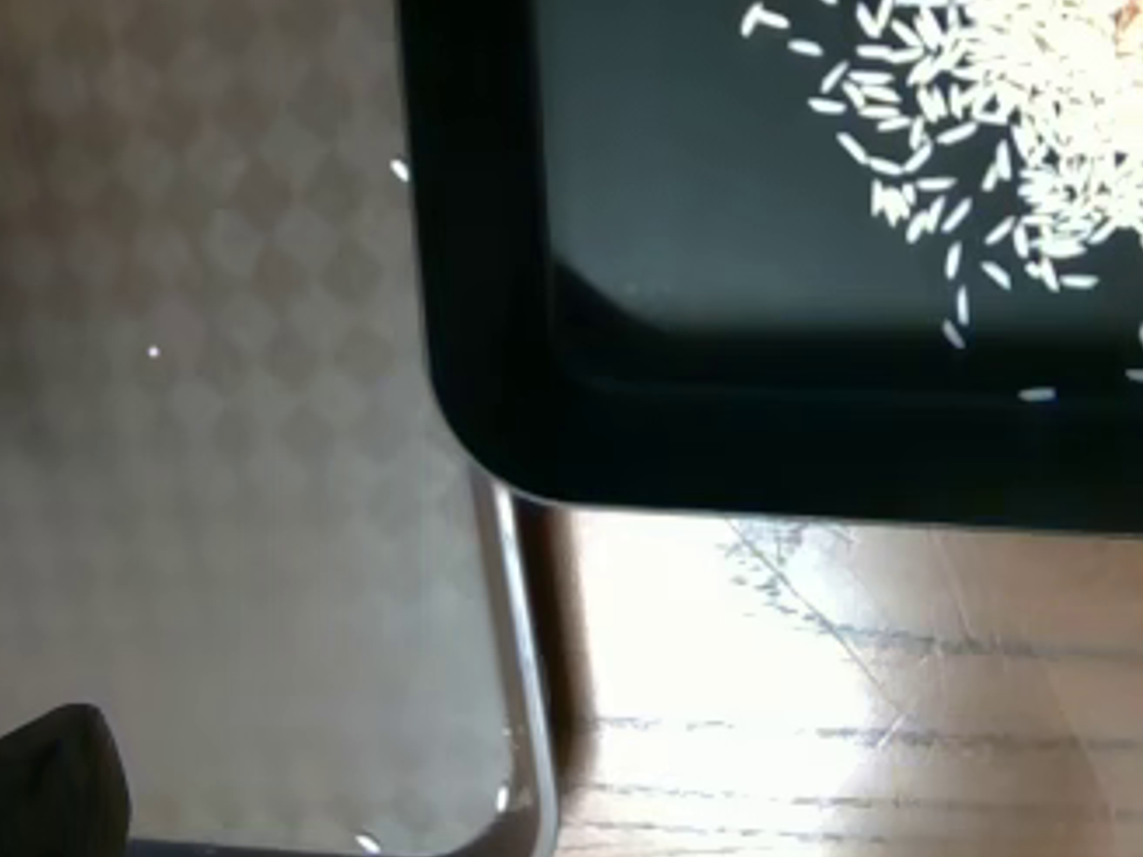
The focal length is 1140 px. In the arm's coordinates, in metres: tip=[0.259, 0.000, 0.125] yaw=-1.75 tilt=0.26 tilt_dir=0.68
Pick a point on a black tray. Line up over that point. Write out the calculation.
Black tray: at (688, 353)
Spot straight below the gripper: (802, 388)
Offset right in the picture ≈ -0.023 m
Offset up in the picture ≈ 0.005 m
Picture right, in the arm's axes = (cos(yaw), sin(yaw)) = (cos(-1.75), sin(-1.75)) = (-0.178, -0.984)
Picture up, in the arm's axes = (-sin(yaw), cos(yaw)) = (0.984, -0.178)
Move = offset right × picture right + offset up × picture up = -0.023 × (-0.178, -0.984) + 0.005 × (0.984, -0.178) = (0.009, 0.022) m
New position = tip + move = (0.259, 0.000) + (0.009, 0.022) = (0.268, 0.022) m
Distance to move = √(0.009² + 0.022²) = 0.024 m
Lined up before the move (within 0.02 m)? 0.024 ≥ 0.02, so no
